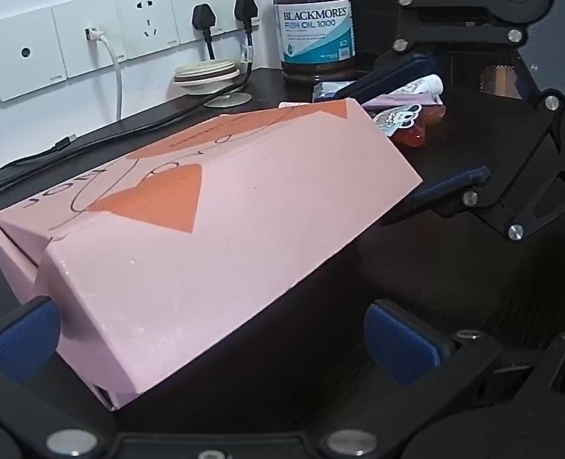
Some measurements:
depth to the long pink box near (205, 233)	6.5 in
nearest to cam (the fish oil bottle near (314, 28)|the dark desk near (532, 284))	the dark desk
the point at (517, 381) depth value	3.6 in
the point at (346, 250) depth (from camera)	10.8 in
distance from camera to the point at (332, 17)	21.0 in
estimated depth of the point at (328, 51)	21.7 in
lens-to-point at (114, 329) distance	5.4 in
